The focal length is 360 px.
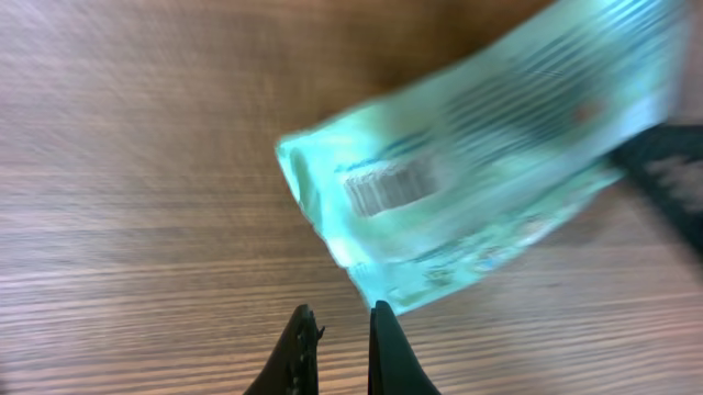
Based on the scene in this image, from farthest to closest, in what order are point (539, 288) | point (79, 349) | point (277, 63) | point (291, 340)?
point (539, 288)
point (79, 349)
point (277, 63)
point (291, 340)

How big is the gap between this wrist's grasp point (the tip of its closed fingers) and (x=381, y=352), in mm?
30

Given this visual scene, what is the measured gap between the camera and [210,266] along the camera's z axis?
0.12m

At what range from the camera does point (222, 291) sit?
0.12 meters

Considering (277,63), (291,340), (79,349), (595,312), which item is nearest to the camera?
(291,340)

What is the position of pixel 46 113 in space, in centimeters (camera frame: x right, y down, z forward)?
(-7.5, -2.1, 8.6)

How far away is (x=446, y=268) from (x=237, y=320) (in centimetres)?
8.1

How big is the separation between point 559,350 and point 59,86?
0.777 feet

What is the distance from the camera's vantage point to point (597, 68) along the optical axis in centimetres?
11.1

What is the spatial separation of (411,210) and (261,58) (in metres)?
0.07

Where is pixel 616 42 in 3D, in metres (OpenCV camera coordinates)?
(0.081, -0.048, 0.109)

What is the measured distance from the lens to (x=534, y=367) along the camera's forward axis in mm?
193

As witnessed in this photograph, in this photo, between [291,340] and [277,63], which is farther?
[277,63]

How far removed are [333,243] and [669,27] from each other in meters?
0.13

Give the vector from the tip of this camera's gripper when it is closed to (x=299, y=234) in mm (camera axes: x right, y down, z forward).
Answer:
(-17, -22, 23)

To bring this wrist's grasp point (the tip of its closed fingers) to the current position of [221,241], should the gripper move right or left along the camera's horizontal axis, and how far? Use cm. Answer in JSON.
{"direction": "left", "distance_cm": 4.1}

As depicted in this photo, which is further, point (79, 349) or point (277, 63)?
point (79, 349)

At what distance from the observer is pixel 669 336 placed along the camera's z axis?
0.21 meters

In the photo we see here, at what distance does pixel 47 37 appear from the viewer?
79 mm

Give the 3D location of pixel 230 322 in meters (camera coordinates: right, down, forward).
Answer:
(-0.045, 0.045, 0.129)

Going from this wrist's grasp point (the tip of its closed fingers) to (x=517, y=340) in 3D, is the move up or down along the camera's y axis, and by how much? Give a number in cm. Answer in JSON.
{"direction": "down", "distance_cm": 3.7}

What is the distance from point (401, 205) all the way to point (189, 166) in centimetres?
6.6

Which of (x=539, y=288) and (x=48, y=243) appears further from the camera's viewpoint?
(x=539, y=288)

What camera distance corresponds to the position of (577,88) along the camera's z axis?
11.2 centimetres

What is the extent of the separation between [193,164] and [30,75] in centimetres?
4.0

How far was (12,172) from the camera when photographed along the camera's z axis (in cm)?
9.0

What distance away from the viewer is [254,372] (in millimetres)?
144
